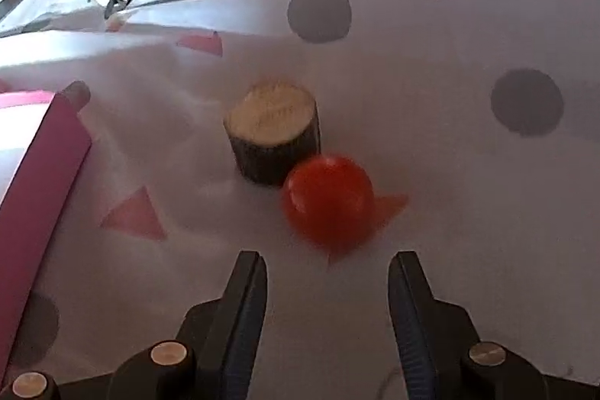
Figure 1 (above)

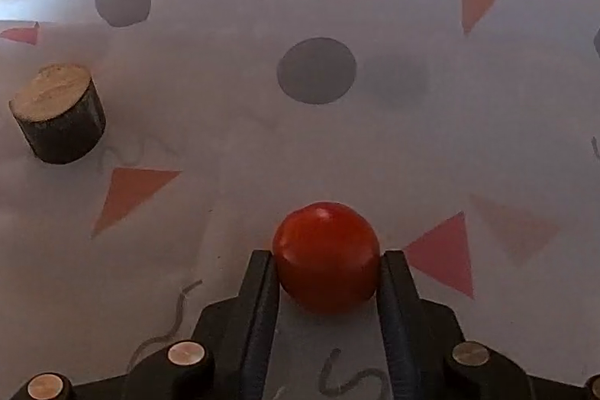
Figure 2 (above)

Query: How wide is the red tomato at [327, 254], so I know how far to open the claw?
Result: Around 2.6 centimetres
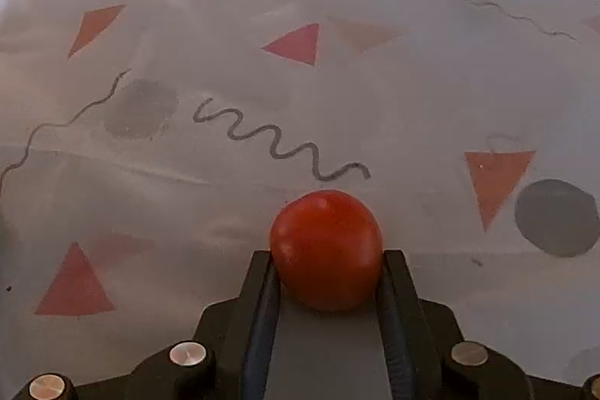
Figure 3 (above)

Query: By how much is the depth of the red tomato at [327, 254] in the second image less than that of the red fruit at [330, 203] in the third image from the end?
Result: 3.4 centimetres
